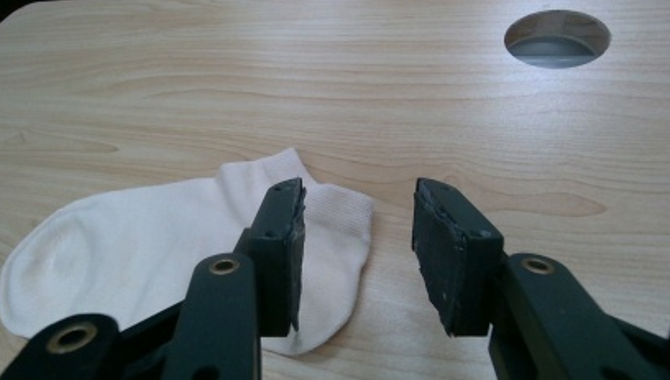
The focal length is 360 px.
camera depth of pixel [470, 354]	0.12 m.
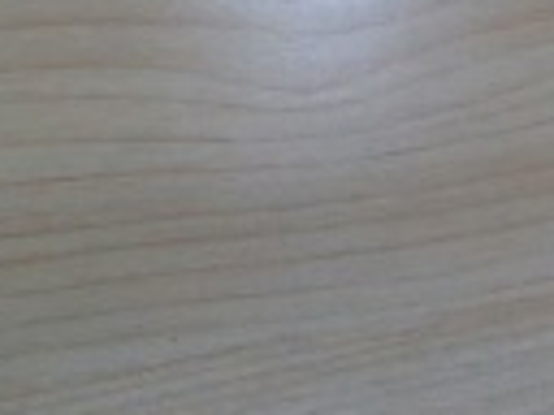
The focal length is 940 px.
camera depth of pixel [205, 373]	0.13 m.
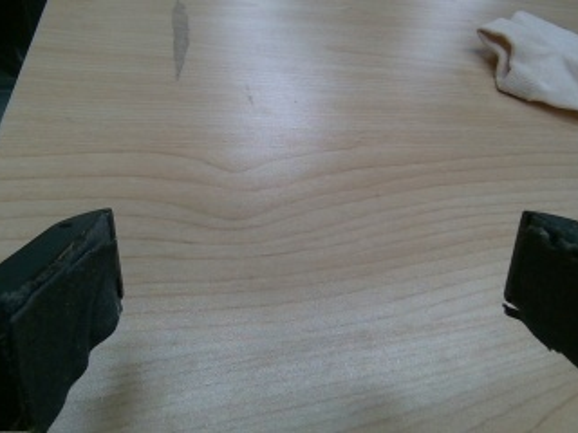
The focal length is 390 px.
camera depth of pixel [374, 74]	0.23 m.
